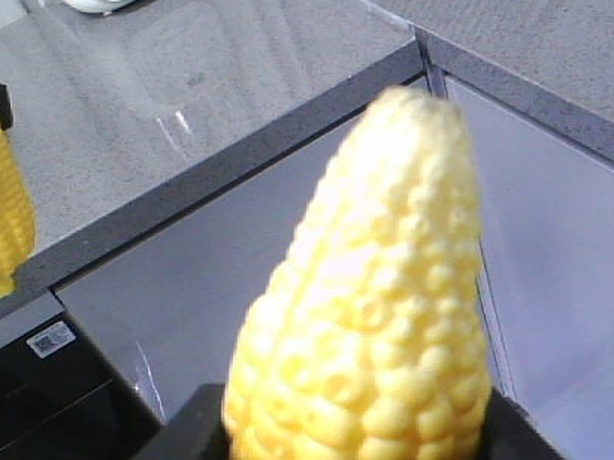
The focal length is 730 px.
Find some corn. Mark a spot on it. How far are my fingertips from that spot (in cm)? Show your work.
Where the fingertips would meet: pixel (351, 436), depth ≈ 12.0 cm
Corn: pixel (359, 389), depth ≈ 9.0 cm
Ahead = object depth - fingertip depth = 9.0 - 12.0 = -3.0 cm
Right of the fingertips ≈ 0.1 cm
Down from the fingertips ≈ -1.3 cm
Straight-line distance = sqrt(ahead^2 + right^2 + down^2) = sqrt((-3.0)^2 + 0.1^2 + (-1.3)^2) = 3.3 cm
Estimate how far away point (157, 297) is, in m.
0.77
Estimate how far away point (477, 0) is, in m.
0.83
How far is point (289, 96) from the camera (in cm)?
78.7
